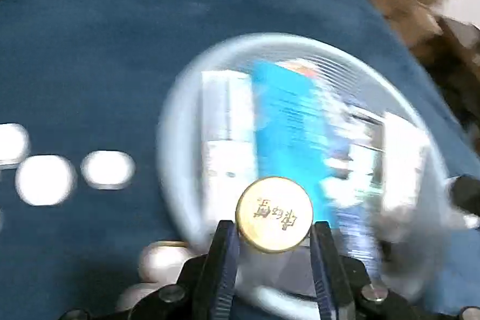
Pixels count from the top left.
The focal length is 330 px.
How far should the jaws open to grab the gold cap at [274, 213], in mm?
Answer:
29 mm
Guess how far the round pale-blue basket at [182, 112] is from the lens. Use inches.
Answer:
9 in
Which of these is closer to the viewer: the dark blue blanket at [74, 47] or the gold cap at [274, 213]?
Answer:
the gold cap
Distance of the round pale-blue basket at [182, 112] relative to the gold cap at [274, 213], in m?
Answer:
0.13 m
